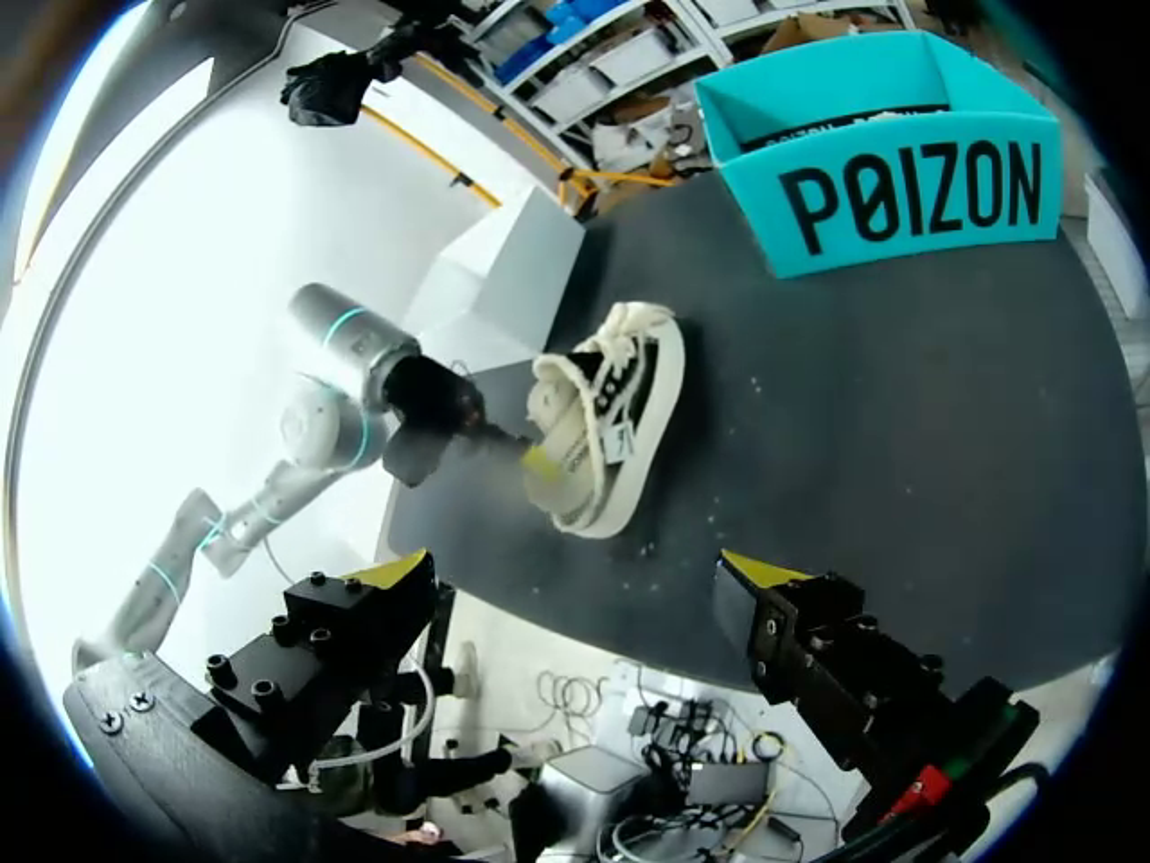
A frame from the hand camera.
Input: For the shoe @ x=601, y=403, is its width over 300 millimetres? Yes or no?
Output: no
Input: What depth does the camera see the teal box @ x=800, y=198 at? Reply in plain English.
Output: The teal box @ x=800, y=198 appears at a camera distance of 244 millimetres.
Input: Which has the larger depth value, the shoe @ x=601, y=403 or the white box @ x=572, y=103? Reply in plain English.
Output: Comparing the shoe @ x=601, y=403 with the white box @ x=572, y=103, the object at greater depth is the white box.
Input: How much length does the shoe @ x=601, y=403 have? Reply in plain English.
Output: At full length, the shoe @ x=601, y=403 measures close to 239 millimetres.
